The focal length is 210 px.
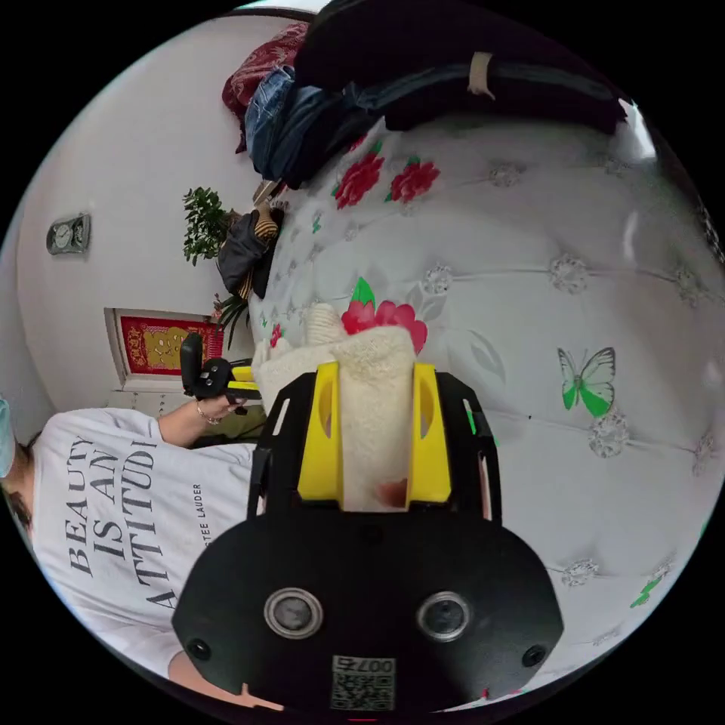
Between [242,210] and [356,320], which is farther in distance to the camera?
[242,210]

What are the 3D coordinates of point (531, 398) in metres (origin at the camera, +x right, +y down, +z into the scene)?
(0.114, 0.019, 0.116)

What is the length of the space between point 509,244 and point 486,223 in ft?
0.099

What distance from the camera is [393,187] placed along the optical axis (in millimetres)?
222

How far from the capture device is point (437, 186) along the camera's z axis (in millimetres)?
172

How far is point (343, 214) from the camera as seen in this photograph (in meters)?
0.305

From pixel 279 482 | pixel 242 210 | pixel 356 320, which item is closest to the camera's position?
pixel 279 482

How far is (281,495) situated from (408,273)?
0.212 meters

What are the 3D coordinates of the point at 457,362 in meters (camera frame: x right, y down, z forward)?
(0.076, -0.005, 0.160)

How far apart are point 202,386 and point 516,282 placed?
0.427m

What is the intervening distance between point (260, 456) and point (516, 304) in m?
0.178

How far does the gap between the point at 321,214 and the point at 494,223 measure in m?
0.361

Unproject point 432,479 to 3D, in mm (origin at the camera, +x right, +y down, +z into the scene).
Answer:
(23, 36, 62)

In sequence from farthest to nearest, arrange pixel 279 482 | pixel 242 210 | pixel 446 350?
pixel 242 210 > pixel 446 350 > pixel 279 482

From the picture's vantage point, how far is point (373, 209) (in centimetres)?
24.9

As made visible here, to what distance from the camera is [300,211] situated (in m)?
0.454

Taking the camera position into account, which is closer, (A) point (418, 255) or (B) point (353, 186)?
(A) point (418, 255)

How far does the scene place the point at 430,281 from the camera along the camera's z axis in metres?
0.181

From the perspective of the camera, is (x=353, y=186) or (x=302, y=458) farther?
(x=353, y=186)

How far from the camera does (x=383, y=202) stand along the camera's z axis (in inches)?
9.23

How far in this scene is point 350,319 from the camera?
0.266 meters

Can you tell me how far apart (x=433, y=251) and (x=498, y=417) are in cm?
15.7

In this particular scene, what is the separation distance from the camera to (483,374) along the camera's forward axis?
0.470ft
